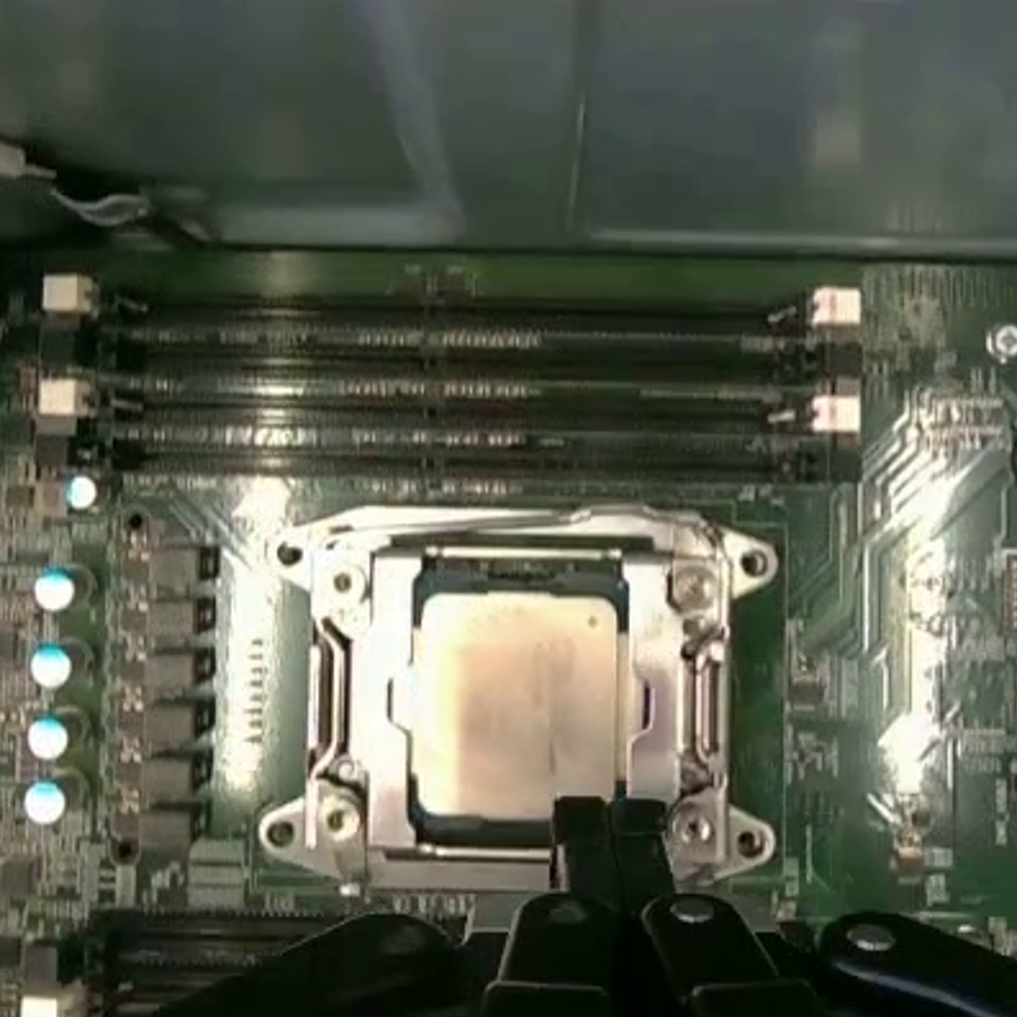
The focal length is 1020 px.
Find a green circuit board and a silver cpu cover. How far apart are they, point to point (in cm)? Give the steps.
Green circuit board: at (974, 658), depth ≈ 20.7 cm
Silver cpu cover: at (512, 661), depth ≈ 19.9 cm
Offset in the image plane ≈ 9.4 cm
Depth offset = 20.7 - 19.9 = 0.8 cm
Straight-line distance = sqrt(offset in the image plane^2 + depth offset^2) = sqrt(9.4^2 + 0.8^2) = 9.4 cm
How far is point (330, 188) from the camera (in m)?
0.19
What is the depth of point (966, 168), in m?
0.16
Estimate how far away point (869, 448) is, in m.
0.21
